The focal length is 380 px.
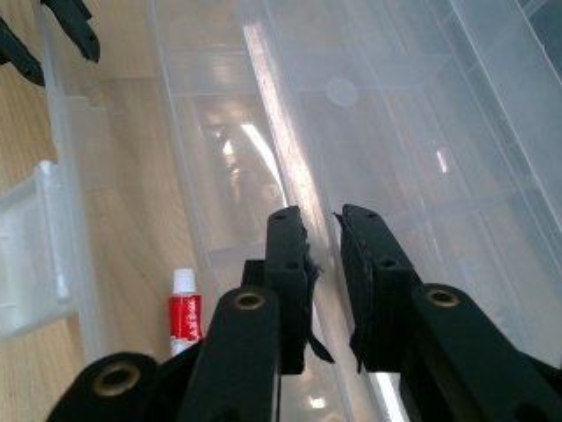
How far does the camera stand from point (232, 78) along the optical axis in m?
0.334

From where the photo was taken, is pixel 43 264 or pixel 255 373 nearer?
pixel 255 373

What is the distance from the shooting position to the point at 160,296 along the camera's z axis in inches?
10.06

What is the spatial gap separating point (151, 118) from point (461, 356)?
0.964 ft

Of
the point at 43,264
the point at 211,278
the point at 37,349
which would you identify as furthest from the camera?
the point at 211,278

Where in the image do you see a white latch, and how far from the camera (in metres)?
(27, 255), 0.184 metres

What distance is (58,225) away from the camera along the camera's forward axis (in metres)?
0.162

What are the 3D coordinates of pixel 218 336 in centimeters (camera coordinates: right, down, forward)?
(-1.0, 2.0, 6.2)

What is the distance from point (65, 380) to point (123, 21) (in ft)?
0.925

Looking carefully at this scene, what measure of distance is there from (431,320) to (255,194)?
0.806ft

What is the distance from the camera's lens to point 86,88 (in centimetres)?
29.4

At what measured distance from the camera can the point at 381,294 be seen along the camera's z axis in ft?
0.252

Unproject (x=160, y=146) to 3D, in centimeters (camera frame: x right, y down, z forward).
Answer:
(-9.2, -4.9, 29.6)

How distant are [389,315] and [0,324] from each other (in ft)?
0.595

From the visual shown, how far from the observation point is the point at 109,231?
0.856 ft

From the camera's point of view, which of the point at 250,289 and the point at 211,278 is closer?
the point at 250,289

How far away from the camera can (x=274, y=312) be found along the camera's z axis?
0.221ft

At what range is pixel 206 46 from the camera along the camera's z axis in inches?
13.29

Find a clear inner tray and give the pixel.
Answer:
(287, 150)
